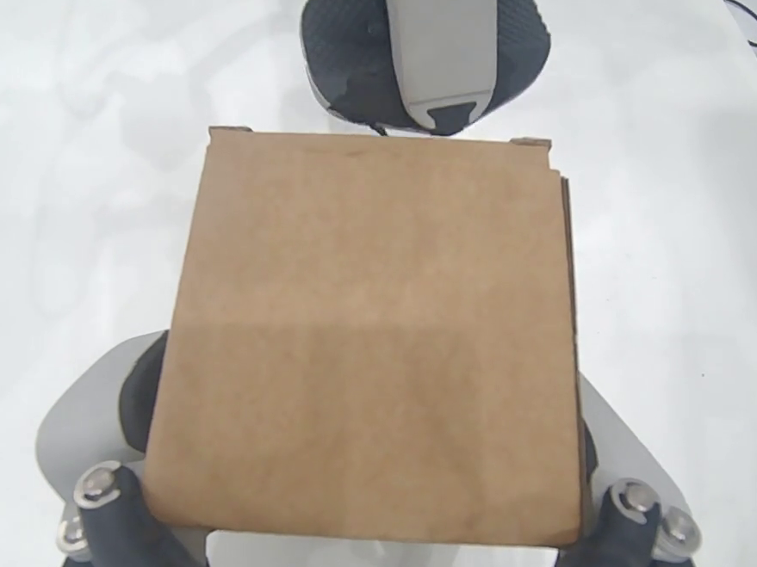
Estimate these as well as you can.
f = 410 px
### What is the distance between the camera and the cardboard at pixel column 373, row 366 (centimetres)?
8.1

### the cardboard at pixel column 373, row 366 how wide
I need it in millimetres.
82

